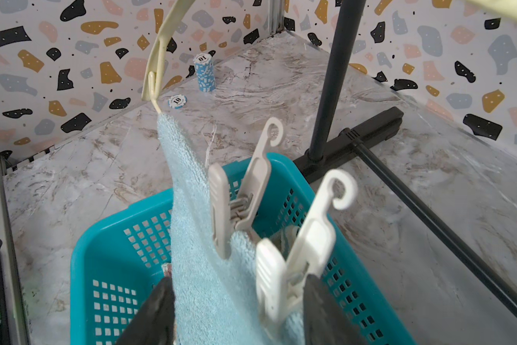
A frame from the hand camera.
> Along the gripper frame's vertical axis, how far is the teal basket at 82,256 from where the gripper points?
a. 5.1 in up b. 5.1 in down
b
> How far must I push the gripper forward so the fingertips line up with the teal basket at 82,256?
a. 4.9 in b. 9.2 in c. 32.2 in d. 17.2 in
a
